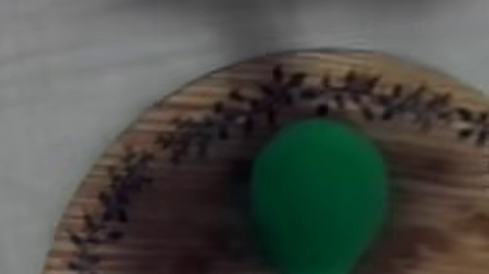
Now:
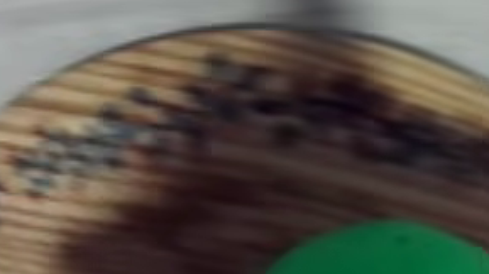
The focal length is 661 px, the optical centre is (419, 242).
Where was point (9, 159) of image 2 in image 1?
[157, 140]
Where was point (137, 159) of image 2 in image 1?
[237, 132]
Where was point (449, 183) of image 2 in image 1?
[421, 126]
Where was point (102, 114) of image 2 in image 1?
[213, 107]
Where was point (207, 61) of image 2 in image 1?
[273, 72]
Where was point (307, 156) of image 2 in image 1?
[337, 120]
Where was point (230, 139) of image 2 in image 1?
[292, 115]
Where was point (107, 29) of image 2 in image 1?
[210, 60]
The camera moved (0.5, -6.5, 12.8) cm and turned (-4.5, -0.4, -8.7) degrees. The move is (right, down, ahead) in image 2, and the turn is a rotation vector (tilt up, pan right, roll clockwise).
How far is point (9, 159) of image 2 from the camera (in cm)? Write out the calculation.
Same point in image 1: (157, 140)
Lens distortion: too large to triangulate
Depth: about 16.0 cm
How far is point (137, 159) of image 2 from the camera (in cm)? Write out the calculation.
Same point in image 1: (237, 132)
Lens distortion: too large to triangulate
Depth: about 17.2 cm
